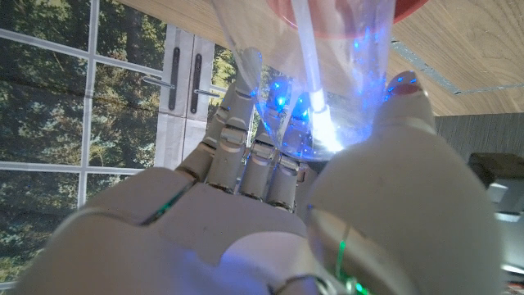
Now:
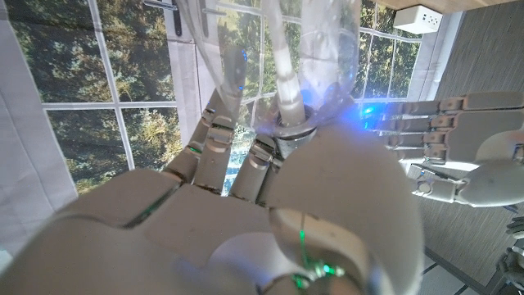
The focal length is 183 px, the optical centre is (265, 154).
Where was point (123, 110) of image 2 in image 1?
[89, 175]
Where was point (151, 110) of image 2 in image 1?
[122, 177]
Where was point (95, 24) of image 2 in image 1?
[87, 91]
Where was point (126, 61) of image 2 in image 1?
[109, 127]
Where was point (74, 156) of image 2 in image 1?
[3, 226]
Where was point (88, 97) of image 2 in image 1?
[52, 159]
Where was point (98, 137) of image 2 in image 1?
[47, 203]
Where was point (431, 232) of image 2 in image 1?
out of view
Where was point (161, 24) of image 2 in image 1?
[156, 98]
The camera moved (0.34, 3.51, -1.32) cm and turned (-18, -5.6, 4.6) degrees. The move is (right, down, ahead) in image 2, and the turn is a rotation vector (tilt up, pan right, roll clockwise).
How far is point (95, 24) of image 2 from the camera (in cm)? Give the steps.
Same point in image 1: (87, 91)
Lens distortion: small, but non-square pixels can throw off triangulation
Depth by eye ≈ 35.0 cm
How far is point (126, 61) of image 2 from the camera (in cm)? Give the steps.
Same point in image 1: (109, 127)
Lens distortion: small, but non-square pixels can throw off triangulation
Depth by eye ≈ 38.4 cm
